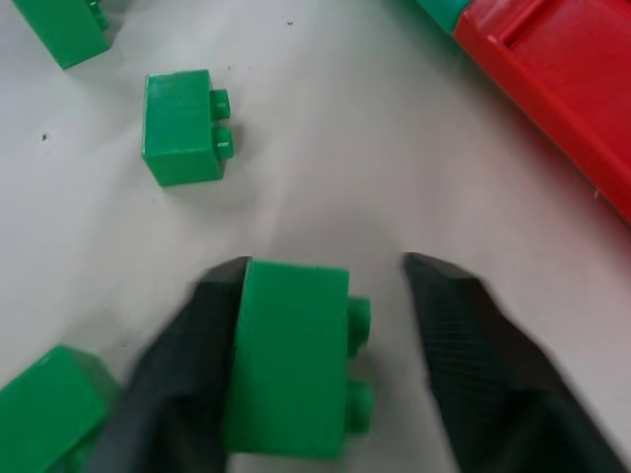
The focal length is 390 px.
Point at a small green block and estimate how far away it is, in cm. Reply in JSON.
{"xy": [184, 147], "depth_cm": 10.2}
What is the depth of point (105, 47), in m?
0.14
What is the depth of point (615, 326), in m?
0.10
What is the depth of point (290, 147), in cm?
12.3
